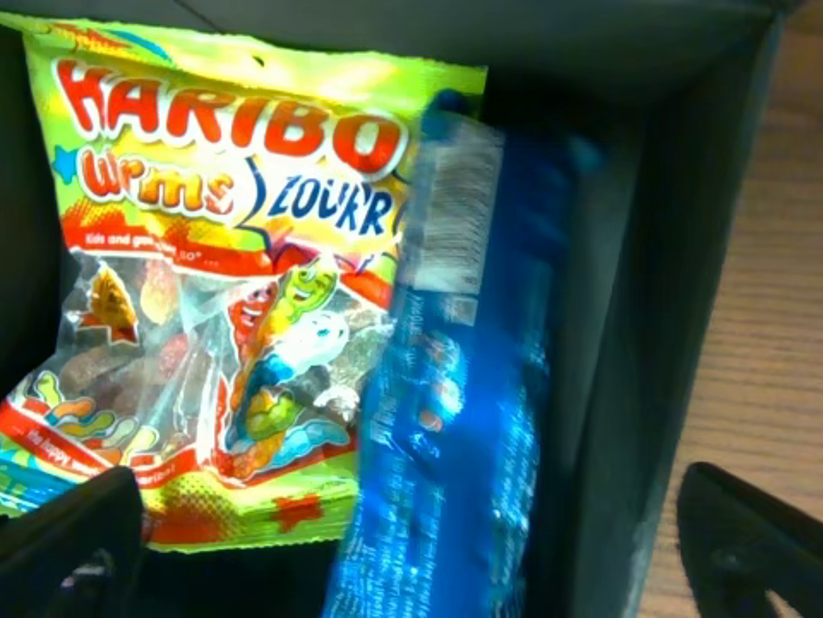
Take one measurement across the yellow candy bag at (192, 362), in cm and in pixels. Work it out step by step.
Real size ≈ 14.8 cm
Opposite edges: (173, 548), (228, 36)
Size in the image = √((228 - 173)² + (548 - 36)²) = 515 px
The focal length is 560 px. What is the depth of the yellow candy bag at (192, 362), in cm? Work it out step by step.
Distance from the camera = focal length × real size / size in the image = 560 × 14.8 / 515 = 16.1 cm
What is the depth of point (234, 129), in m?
0.15
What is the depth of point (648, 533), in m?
0.10
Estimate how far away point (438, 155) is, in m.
0.14
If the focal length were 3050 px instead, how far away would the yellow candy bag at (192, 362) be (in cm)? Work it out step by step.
Distance from the camera = focal length × real size / size in the image = 3050 × 14.8 / 515 = 87.7 cm
